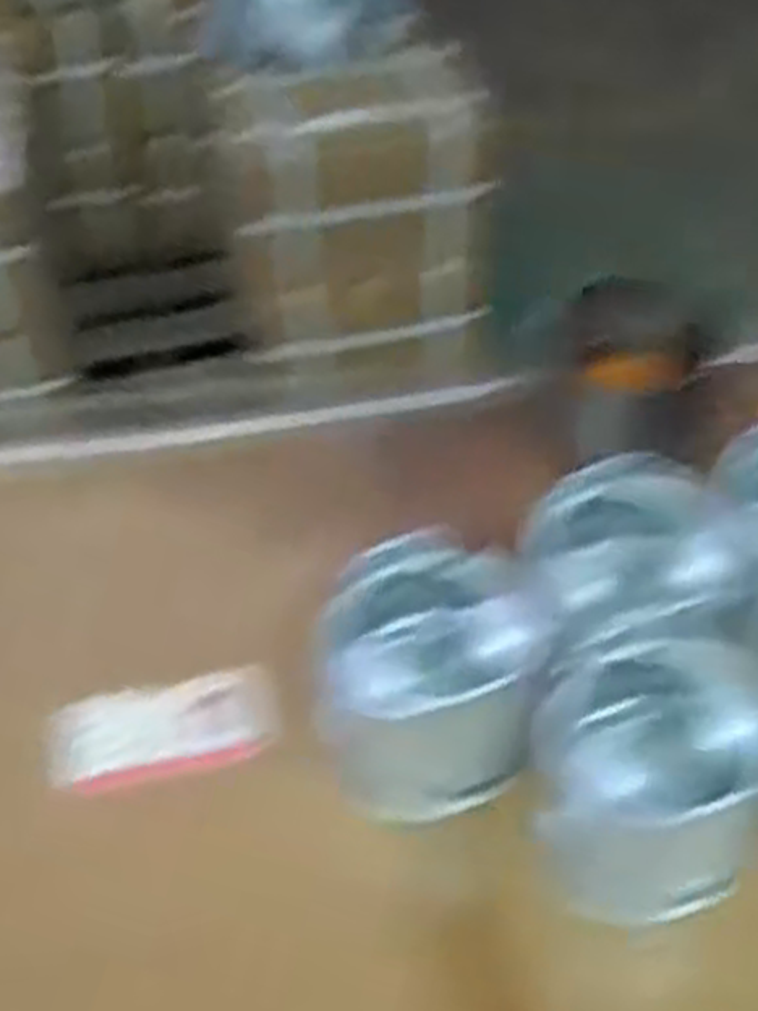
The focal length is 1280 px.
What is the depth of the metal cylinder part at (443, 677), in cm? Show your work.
Opposite edges: (427, 528), (427, 823)
Physical size ≈ 13.5 cm
Apparent size = 823 − 528 = 295 px
Distance = focal length × physical size ÷ apparent size = 1280 × 13.5 ÷ 295 = 58.6 cm
